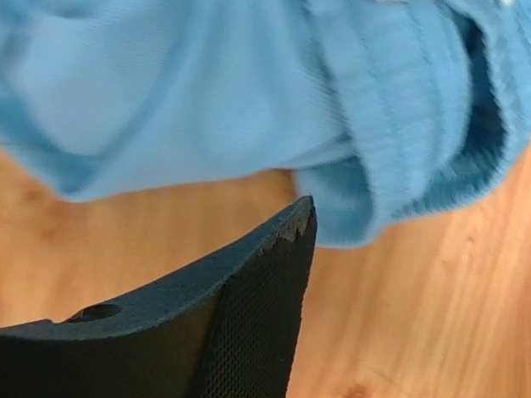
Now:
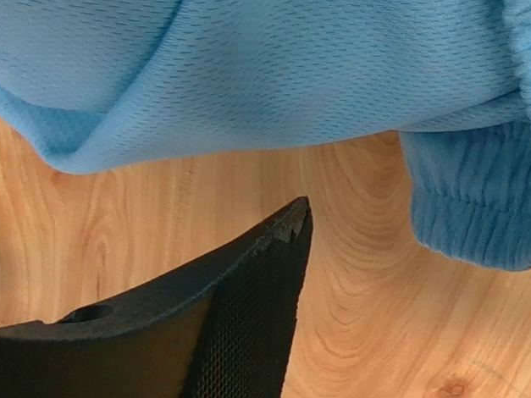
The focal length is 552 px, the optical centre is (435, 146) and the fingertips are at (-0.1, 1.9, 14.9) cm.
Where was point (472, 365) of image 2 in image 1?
[367, 371]
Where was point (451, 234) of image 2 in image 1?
[329, 229]
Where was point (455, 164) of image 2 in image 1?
[326, 188]
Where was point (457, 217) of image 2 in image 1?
[332, 216]
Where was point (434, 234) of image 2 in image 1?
[323, 236]
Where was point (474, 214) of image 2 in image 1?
[342, 219]
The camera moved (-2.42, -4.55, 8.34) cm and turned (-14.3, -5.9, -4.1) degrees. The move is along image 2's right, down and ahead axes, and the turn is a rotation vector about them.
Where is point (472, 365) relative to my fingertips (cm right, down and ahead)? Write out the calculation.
In image 1: (367, 371)
Lens distortion: small
Corrected for the turn = (367, 371) rotated by (14.3, 5.9, 4.1) degrees = (417, 218)
Shift in y = 218 - 365 = -147 px
Pixels from centre = 218 - 146 = 72 px
Depth = (focal length * move down - pixels from centre * move ahead) / shift = (552 * (-4.55) - 72 * 8.34) / (-147) = (-2511.6 - 600.48) / (-147) = -3112.08 / (-147) = 21.2 cm
Right of the camera = (x - centre x) * depth / focal length = (472 - 435) * 21.2 / 552 = 1.4 cm
Down from the camera = (y - centre y) * depth / focal length = (365 - 146) * 21.2 / 552 = 8.4 cm
From the fingertips = (right, down, depth) - fingertips = (1.4, 8.4, 21.2) - (-0.1, 1.9, 14.9) = (1.5, 6.5, 6.3) cm
Between the fingers? no
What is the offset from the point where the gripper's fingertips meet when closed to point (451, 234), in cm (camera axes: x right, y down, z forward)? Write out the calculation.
In image 1: (329, 229)
Lens distortion: small
Corrected for the turn = (329, 229) rotated by (14.3, 5.9, 4.1) degrees = (387, 85)
Shift in y = 85 - 234 = -149 px
Pixels from centre = 85 - 146 = -61 px
Depth = (focal length * move down - pixels from centre * move ahead) / shift = (552 * (-4.55) - (-61) * 8.34) / (-149) = (-2511.6 - (-508.74)) / (-149) = -2002.86 / (-149) = 13.4 cm
Right of the camera = (x - centre x) * depth / focal length = (451 - 435) * 13.4 / 552 = 0.4 cm
Down from the camera = (y - centre y) * depth / focal length = (234 - 146) * 13.4 / 552 = 2.1 cm
From the fingertips = (right, down, depth) - fingertips = (0.4, 2.1, 13.4) - (-0.1, 1.9, 14.9) = (0.5, 0.2, -1.5) cm
Between the fingers? maybe
